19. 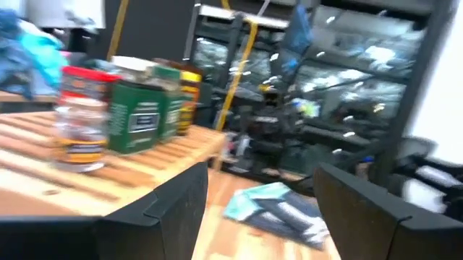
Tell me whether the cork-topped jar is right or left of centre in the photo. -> left
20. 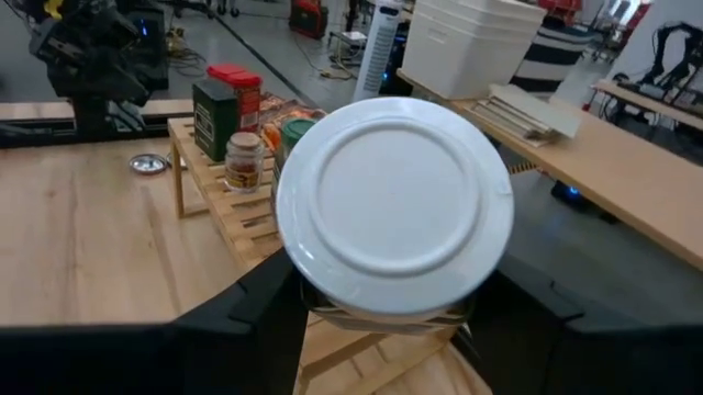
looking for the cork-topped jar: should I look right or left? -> left
